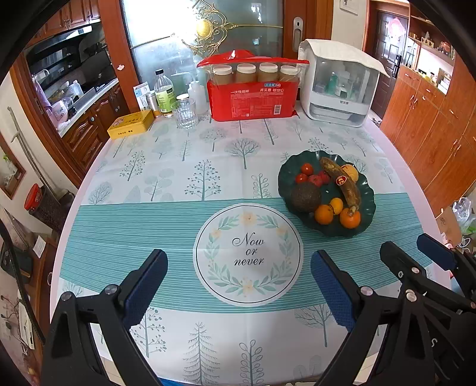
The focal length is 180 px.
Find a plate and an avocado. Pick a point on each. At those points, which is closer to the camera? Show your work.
Plate: pixel (288, 172), depth ~ 40.8 cm
Avocado: pixel (305, 194), depth ~ 32.1 cm
Compare the depths: 32.1 < 40.8
Closer to the camera: avocado
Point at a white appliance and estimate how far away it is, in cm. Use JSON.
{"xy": [339, 81], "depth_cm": 43.2}
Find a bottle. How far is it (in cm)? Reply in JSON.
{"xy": [164, 87], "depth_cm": 54.1}
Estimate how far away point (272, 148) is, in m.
0.484
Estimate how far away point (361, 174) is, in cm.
38.8
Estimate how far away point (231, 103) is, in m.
0.509
